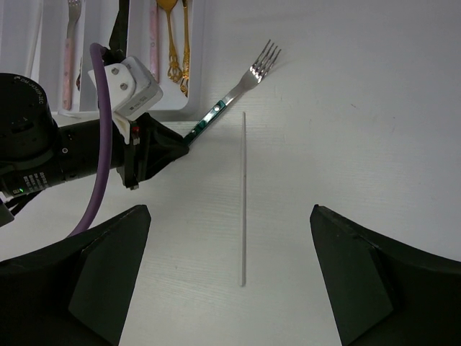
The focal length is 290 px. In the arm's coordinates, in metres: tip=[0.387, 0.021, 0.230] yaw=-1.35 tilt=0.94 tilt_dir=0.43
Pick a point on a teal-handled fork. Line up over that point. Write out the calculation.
Teal-handled fork: at (260, 68)
Going straight down, the gripper lands at: (280, 197)
Offset right in the picture ≈ -0.021 m
Offset up in the picture ≈ 0.170 m
Picture right, in the arm's axes = (cos(yaw), sin(yaw)) = (cos(-1.35), sin(-1.35)) = (0.219, -0.976)
Picture up, in the arm's axes = (-sin(yaw), cos(yaw)) = (0.976, 0.219)
Move = offset right × picture right + offset up × picture up = -0.021 × (0.219, -0.976) + 0.170 × (0.976, 0.219) = (0.161, 0.058) m
New position = tip + move = (0.387, 0.021) + (0.161, 0.058) = (0.548, 0.079) m
Distance to move = √(0.161² + 0.058²) = 0.171 m
Already lined up (within 0.02 m)? 0.171 ≥ 0.02, so no
